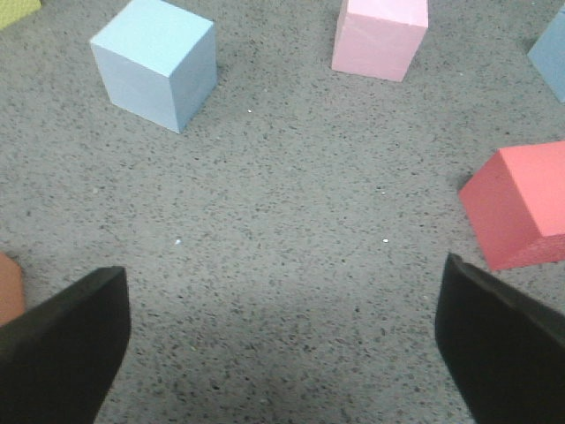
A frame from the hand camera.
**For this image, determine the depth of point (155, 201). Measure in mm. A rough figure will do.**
The photo places point (155, 201) at a depth of 300mm.

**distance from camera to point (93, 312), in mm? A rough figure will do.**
Looking through the camera, point (93, 312) is about 83mm away.

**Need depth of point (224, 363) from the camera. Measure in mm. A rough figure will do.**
In this image, the depth of point (224, 363) is roughly 253mm.

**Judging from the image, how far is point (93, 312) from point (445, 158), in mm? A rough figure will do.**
The straight-line distance between point (93, 312) and point (445, 158) is 311mm.

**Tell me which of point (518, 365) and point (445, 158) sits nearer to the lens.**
Of point (518, 365) and point (445, 158), nearest the camera position is point (518, 365).

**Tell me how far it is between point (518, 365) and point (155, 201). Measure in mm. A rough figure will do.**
Point (518, 365) and point (155, 201) sit about 261mm from each other.

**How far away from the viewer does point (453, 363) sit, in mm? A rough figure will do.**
The camera is separated from point (453, 363) by 92mm.

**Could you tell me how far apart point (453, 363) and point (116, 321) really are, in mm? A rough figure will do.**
distance from point (453, 363) to point (116, 321) is roughly 72mm

